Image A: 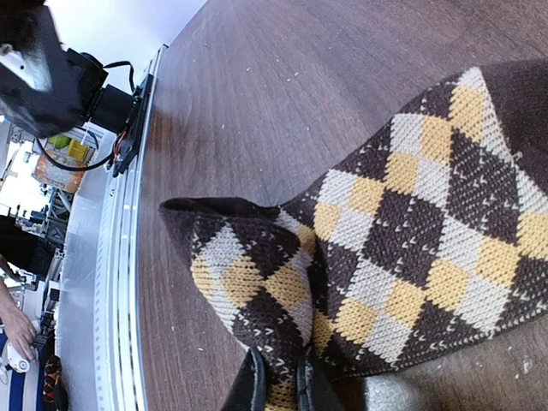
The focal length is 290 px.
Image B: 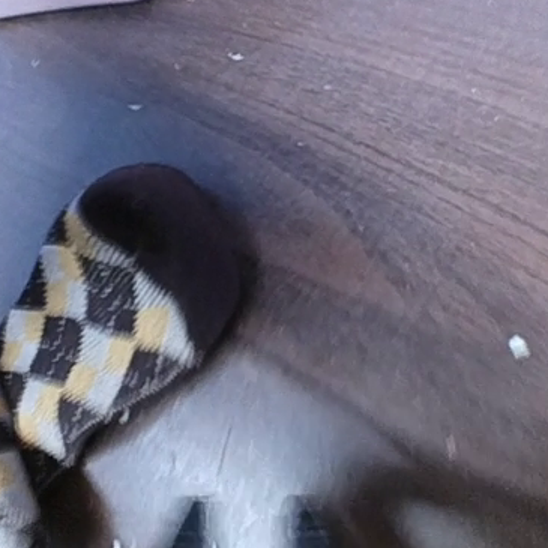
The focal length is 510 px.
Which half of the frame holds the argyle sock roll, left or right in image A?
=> right
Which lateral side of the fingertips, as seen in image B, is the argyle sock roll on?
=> left
